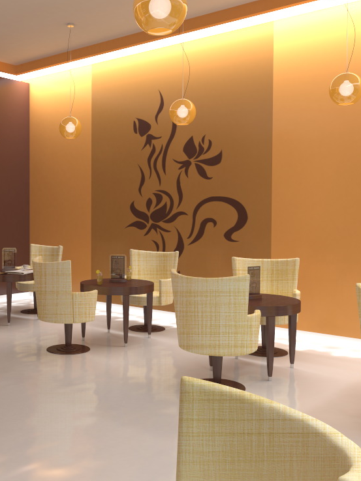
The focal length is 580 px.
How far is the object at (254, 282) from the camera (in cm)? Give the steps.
Edge pixels: (253, 266), (254, 298)
True size ~ 31.5 cm
Apparent size = sqrt((254 - 253)**2 + (298 - 266)**2) = 32 px
Distance = focal length * true size / apparent size = 580 * 31.5 / 32 = 570.9 cm
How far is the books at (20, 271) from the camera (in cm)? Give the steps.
Edge pixels: (3, 271), (33, 272)
True size ~ 39.9 cm
Apparent size = sqrt((33 - 3)**2 + (272 - 271)**2) = 30 px
Distance = focal length * true size / apparent size = 580 * 39.9 / 30 = 771.4 cm
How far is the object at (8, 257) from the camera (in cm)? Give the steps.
Edge pixels: (9, 247), (9, 270)
True size ~ 32.3 cm
Apparent size = 270 - 247 = 23 px
Distance = focal length * true size / apparent size = 580 * 32.3 / 23 = 814.5 cm
